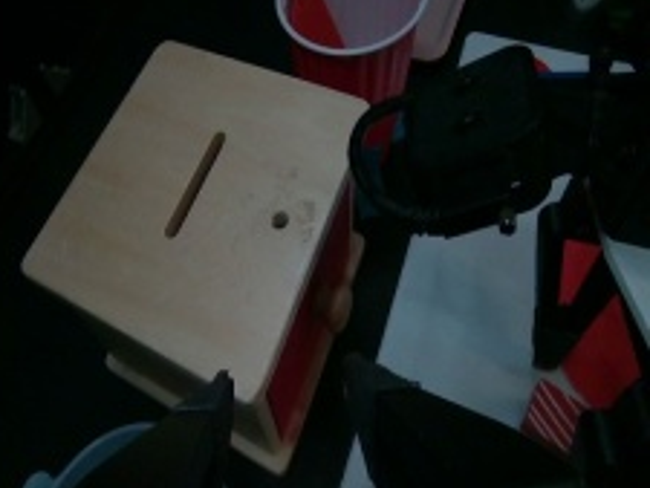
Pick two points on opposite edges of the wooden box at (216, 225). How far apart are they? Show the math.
Real size ≈ 16.9 cm
Edges: (93, 151), (347, 305)
Size in pixels = √((347 - 93)² + (305 - 151)²) = 297 px
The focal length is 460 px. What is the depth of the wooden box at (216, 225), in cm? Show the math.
Depth = focal length · real size / size in pixels = 460 · 16.9 / 297 = 26.2 cm
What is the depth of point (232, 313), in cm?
22.1
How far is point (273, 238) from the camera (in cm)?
23.3
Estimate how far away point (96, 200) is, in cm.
26.1
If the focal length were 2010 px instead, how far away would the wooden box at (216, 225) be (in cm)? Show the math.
Depth = focal length · real size / size in pixels = 2010 · 16.9 / 297 = 114.4 cm
